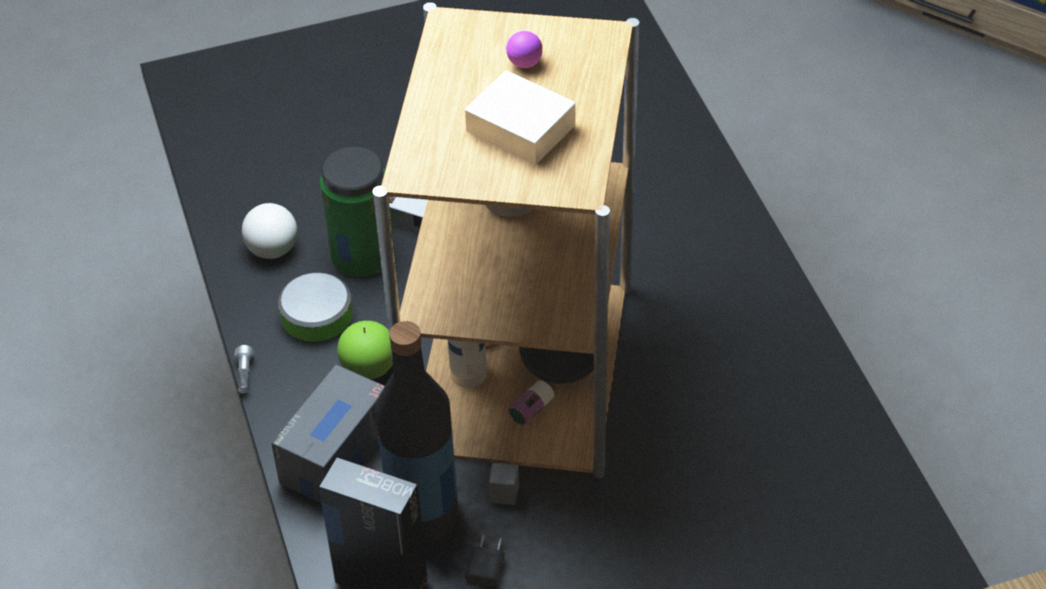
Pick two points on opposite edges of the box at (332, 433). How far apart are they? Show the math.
Real size ~ 14.7 cm
Opposite edges: (289, 487), (375, 382)
Apparent size = sqrt((375 - 289)**2 + (487 - 382)**2) = 136 px
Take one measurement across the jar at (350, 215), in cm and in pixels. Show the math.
Real size ~ 16.0 cm
Opposite edges: (348, 274), (353, 146)
Apparent size = sqrt((353 - 348)**2 + (274 - 146)**2) = 128 px
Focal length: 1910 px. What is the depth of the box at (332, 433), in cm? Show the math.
Distance from the camera = focal length * real size / apparent size = 1910 * 14.7 / 136 = 206.4 cm
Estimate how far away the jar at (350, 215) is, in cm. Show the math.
Distance from the camera = focal length * real size / apparent size = 1910 * 16.0 / 128 = 238.8 cm
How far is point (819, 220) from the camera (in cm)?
343.1
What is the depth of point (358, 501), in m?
1.874
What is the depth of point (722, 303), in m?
2.263
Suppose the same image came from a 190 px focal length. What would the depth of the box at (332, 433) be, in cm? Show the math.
Distance from the camera = focal length * real size / apparent size = 190 * 14.7 / 136 = 20.5 cm
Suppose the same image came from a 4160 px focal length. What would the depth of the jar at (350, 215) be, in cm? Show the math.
Distance from the camera = focal length * real size / apparent size = 4160 * 16.0 / 128 = 520.0 cm
